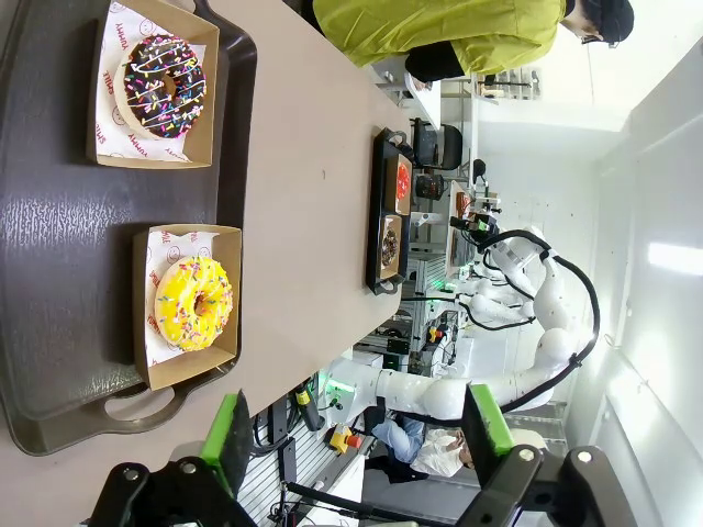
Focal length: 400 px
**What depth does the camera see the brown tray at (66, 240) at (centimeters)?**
25.5

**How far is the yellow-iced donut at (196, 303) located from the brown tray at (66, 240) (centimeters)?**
14.5

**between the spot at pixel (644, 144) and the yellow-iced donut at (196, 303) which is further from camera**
spot at pixel (644, 144)

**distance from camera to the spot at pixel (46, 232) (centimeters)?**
23.6

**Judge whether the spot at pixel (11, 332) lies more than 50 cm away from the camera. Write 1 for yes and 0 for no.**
0

